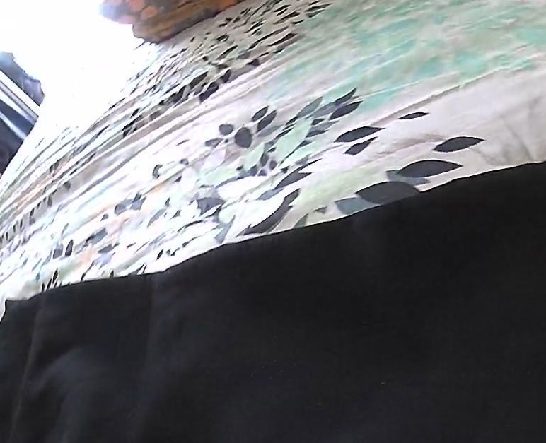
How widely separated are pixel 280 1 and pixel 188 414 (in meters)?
0.857

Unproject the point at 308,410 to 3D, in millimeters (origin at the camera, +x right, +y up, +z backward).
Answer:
(16, -82, -178)

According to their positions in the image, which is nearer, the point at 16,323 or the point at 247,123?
the point at 16,323

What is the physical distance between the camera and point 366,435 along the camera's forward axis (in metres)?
0.157

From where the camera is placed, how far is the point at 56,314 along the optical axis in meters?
0.310

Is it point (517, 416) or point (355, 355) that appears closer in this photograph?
point (517, 416)

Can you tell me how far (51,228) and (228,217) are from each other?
0.363m

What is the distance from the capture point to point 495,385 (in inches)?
5.71

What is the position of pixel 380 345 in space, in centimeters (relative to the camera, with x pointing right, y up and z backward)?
(4.8, -5.3, -18.4)

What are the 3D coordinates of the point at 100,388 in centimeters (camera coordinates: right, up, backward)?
(-11.3, -10.6, -25.4)

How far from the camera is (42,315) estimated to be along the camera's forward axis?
32.0 centimetres

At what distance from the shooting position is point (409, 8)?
0.500 meters

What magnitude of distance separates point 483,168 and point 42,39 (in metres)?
3.533

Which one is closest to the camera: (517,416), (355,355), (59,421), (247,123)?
(517,416)

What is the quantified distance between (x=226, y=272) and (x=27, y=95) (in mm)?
3359

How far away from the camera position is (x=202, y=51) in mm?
826

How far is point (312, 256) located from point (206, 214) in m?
0.141

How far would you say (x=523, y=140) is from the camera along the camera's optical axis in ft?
0.774

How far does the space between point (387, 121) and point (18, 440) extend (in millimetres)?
375

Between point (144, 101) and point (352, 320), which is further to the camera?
point (144, 101)

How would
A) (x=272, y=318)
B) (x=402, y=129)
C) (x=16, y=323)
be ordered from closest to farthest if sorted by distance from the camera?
(x=272, y=318) < (x=402, y=129) < (x=16, y=323)

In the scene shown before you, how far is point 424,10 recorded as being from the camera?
472 mm

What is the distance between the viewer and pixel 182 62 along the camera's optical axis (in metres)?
0.847
